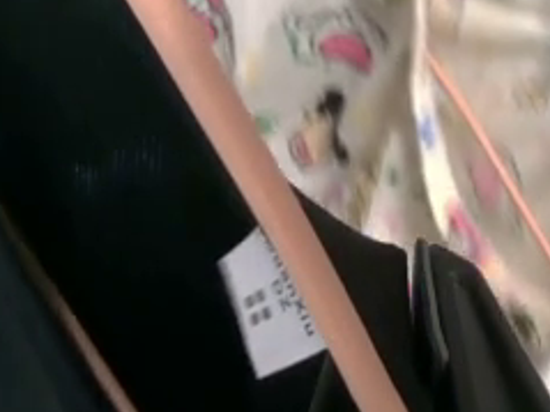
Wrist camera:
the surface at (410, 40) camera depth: 353 mm
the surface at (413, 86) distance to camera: 359 mm
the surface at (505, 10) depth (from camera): 321 mm
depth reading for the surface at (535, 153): 335 mm
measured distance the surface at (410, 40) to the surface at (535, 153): 78 mm
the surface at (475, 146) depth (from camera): 354 mm
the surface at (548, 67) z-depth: 320 mm
